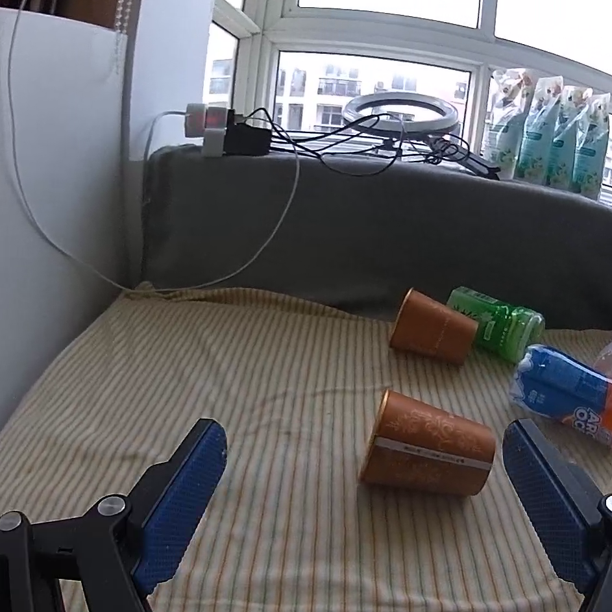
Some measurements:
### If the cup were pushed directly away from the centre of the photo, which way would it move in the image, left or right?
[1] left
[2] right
[2] right

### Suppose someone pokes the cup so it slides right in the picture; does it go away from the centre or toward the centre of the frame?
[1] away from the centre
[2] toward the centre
[1] away from the centre

